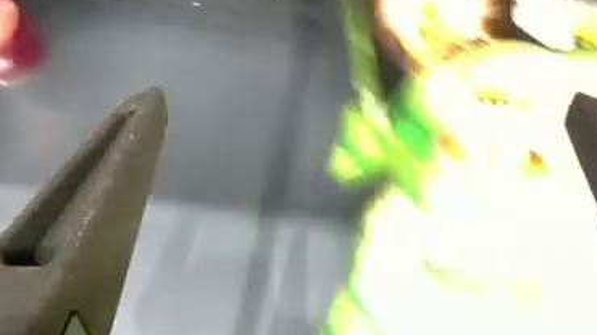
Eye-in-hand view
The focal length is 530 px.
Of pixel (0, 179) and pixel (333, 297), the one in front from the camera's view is pixel (333, 297).
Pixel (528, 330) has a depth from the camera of ten inches.
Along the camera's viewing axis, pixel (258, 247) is thirteen inches out.
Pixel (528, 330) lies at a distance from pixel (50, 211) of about nine inches.
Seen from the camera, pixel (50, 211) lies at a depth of three inches.
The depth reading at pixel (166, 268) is thirteen inches.
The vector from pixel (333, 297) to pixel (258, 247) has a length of two inches.
